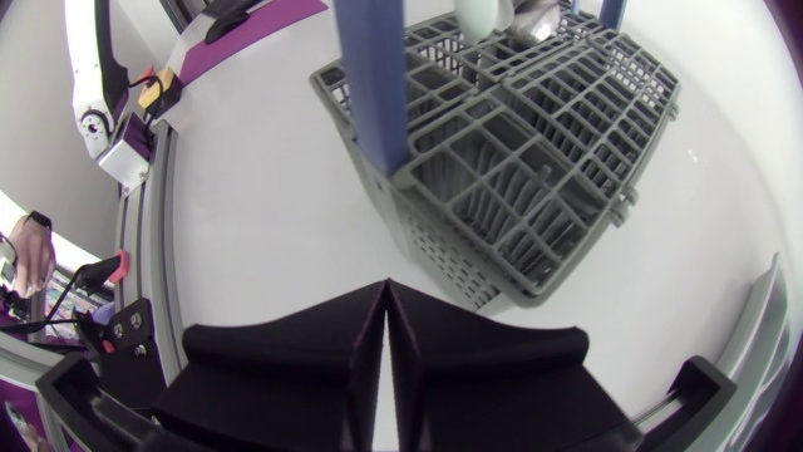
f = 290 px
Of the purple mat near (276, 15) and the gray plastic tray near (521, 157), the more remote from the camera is the purple mat.
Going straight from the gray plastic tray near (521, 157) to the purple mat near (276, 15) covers 0.623m.
